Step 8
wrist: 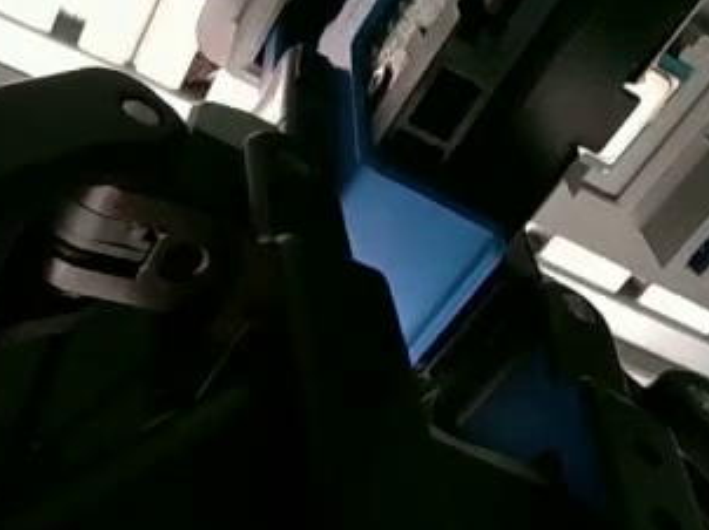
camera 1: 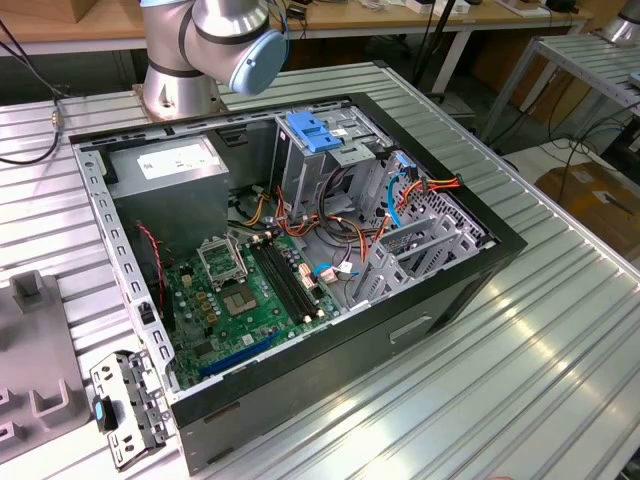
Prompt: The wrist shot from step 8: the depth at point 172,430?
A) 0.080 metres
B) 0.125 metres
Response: A)

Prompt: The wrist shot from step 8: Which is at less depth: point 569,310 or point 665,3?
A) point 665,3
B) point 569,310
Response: A)

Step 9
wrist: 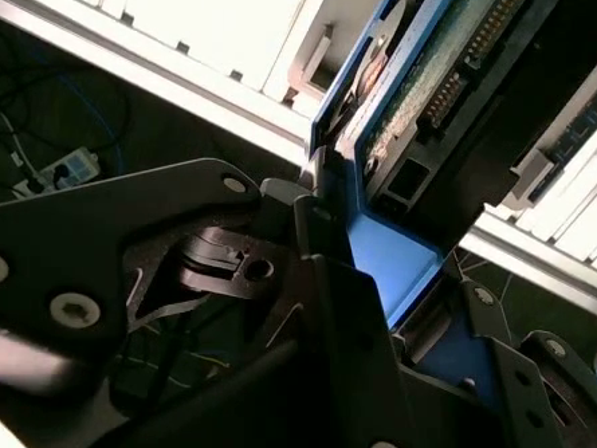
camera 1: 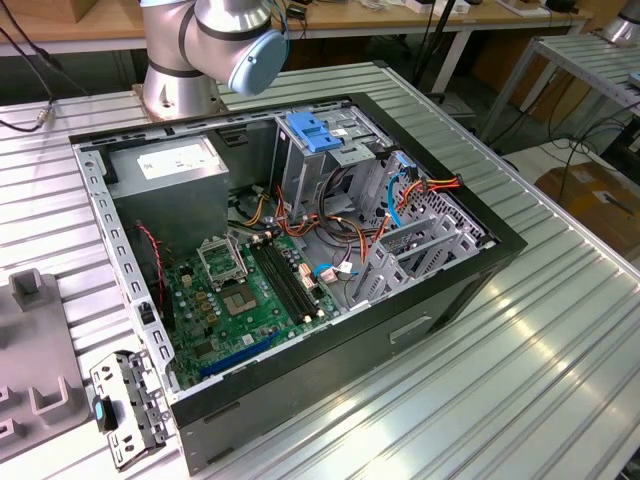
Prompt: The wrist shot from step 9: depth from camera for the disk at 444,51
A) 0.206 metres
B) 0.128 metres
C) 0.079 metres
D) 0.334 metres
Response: B)

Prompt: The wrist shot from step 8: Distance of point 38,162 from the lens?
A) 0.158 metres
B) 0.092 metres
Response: B)

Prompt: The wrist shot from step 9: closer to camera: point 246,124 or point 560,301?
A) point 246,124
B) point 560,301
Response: A)

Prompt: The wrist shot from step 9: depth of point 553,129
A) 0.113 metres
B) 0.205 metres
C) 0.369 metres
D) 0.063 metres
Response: C)

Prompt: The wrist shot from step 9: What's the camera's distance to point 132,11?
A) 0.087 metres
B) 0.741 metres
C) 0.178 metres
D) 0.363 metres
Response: D)

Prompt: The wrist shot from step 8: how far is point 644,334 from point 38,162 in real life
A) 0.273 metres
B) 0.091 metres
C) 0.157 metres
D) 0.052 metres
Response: A)

